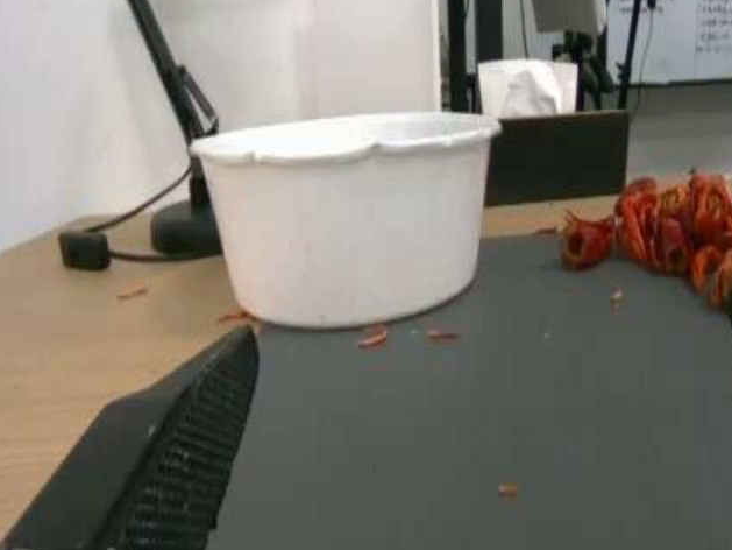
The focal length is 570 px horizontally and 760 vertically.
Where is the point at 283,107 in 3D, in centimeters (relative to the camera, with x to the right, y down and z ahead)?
(-10.6, -16.5, 76.8)

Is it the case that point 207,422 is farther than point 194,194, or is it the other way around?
point 194,194

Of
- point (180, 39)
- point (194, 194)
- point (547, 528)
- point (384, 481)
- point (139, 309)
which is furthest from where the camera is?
point (180, 39)

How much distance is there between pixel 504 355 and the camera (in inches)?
12.61

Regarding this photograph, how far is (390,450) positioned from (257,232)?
15.7cm

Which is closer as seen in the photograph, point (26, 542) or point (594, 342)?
point (26, 542)

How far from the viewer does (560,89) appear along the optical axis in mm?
692

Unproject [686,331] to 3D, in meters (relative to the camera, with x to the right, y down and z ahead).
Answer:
(0.193, 0.026, 0.319)

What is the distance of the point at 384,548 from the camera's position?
8.02 inches

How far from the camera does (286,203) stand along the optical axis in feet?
1.15

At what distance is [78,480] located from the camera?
0.278 feet

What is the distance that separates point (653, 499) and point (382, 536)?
103 millimetres

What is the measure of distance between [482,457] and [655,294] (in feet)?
0.68

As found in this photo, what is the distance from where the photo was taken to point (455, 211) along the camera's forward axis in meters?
0.38

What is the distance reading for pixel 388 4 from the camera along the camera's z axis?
2.269 feet

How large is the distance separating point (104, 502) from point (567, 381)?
249 mm

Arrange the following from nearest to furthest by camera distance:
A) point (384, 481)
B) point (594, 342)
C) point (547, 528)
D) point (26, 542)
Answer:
point (26, 542)
point (547, 528)
point (384, 481)
point (594, 342)

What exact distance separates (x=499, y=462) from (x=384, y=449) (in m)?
0.05

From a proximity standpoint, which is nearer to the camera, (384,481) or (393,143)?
(384,481)

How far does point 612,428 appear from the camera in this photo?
0.24 meters

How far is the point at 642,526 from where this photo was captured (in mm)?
191

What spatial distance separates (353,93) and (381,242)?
40.1 centimetres

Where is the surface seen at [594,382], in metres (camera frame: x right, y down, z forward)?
(0.118, 0.042, 0.281)
